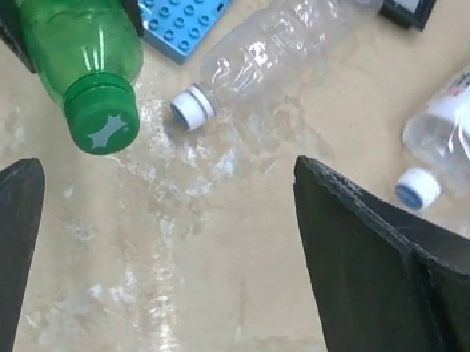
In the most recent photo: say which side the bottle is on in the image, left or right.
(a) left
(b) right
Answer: a
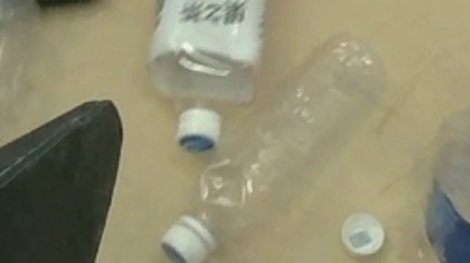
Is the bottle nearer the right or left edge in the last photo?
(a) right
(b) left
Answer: a
